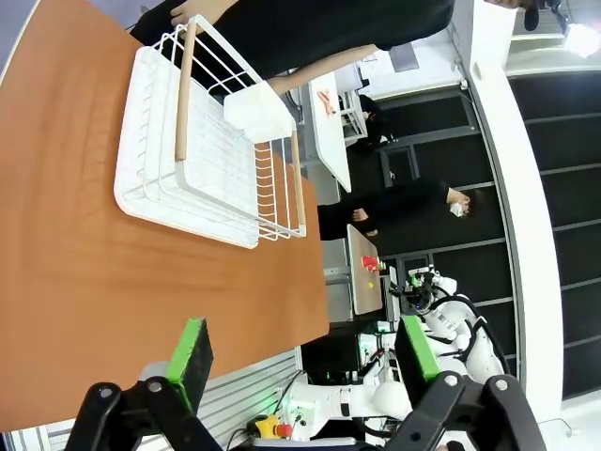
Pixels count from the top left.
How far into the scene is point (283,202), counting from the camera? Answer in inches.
40.3 in

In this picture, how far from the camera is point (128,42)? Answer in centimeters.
47.3 cm

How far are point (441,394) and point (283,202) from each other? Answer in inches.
37.2 in

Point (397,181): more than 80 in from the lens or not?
yes

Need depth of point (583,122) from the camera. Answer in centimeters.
387.4 cm

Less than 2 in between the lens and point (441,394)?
no

